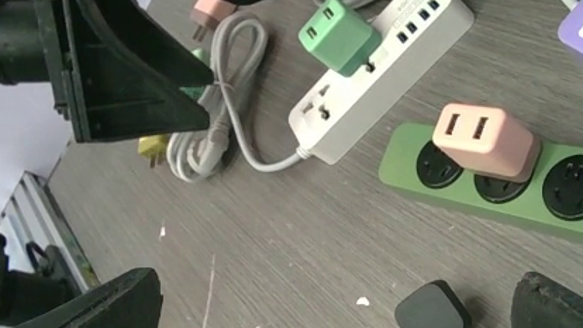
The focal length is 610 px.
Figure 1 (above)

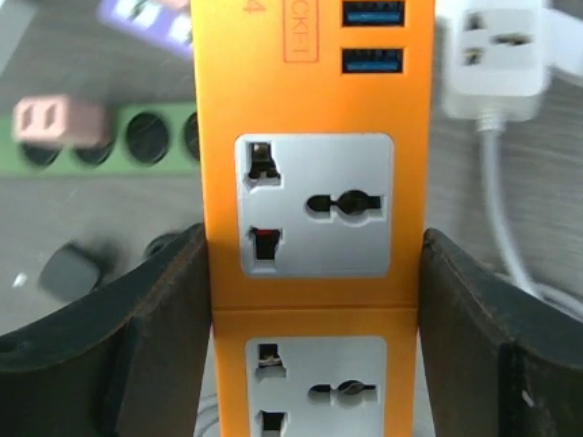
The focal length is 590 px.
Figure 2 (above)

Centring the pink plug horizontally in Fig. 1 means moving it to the left.
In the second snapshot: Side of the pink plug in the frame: left.
